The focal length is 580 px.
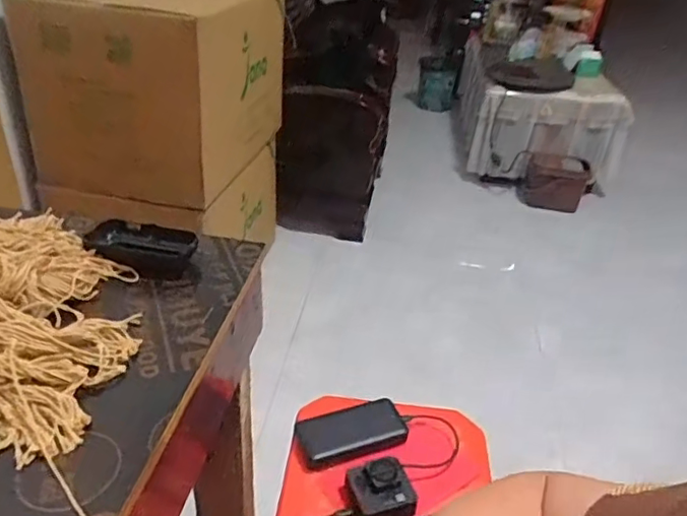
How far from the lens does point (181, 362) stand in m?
0.482

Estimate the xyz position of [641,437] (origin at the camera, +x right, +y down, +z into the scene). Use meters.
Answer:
(1.177, 0.708, 2.306)

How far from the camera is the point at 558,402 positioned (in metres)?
2.280

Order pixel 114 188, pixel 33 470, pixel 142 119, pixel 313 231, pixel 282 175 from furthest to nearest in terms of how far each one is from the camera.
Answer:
pixel 313 231
pixel 282 175
pixel 114 188
pixel 142 119
pixel 33 470

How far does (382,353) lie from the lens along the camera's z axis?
6.827ft

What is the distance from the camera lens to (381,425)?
34.30 inches

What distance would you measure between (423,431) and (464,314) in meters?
1.382

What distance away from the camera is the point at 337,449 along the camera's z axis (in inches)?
32.91

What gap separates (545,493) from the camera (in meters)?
0.383

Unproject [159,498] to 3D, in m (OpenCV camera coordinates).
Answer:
(-0.231, 0.301, 0.731)

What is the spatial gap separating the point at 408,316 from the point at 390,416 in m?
1.259

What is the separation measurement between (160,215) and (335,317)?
2.583 feet

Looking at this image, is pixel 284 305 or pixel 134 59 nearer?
pixel 134 59

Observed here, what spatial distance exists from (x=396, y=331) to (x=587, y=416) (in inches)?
33.96

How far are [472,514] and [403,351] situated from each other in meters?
1.792

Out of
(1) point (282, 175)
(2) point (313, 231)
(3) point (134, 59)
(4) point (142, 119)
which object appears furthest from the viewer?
(2) point (313, 231)

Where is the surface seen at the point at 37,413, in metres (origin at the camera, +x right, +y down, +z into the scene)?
(-0.217, 0.110, 0.413)

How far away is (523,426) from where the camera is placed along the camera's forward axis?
7.347 ft

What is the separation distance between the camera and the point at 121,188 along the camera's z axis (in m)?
1.506

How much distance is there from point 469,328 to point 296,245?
2.461 feet

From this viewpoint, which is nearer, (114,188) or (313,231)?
(114,188)

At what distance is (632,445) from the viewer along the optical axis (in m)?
2.287
